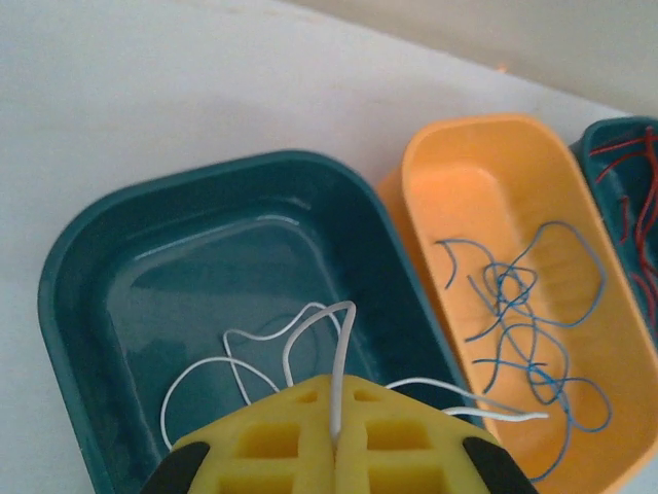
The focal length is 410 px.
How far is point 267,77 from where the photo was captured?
0.947 ft

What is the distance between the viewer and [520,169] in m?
0.33

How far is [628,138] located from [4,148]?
48.5 cm

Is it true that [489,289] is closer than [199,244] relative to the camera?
No

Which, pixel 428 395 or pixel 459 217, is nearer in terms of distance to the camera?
pixel 428 395

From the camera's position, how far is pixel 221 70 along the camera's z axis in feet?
0.90

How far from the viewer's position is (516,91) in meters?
0.40

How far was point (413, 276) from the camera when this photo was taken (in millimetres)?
215

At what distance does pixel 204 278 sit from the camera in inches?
9.15

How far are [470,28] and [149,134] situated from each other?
0.29 metres

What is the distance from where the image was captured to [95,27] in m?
0.25

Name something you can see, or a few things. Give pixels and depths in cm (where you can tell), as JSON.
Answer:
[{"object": "white cable", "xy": [344, 329]}, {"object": "loose white cables", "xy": [217, 359]}, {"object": "orange tray", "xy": [483, 124], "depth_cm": 27.5}]

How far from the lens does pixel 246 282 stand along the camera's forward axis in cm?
24.1

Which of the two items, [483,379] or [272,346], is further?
[483,379]

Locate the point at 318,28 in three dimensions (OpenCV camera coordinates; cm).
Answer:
(-0.9, -17.3, 32.0)

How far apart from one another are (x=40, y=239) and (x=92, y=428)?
0.12 meters

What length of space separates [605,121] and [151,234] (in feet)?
1.17

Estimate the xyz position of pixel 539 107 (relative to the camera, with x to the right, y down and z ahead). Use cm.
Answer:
(21.4, -14.1, 40.9)
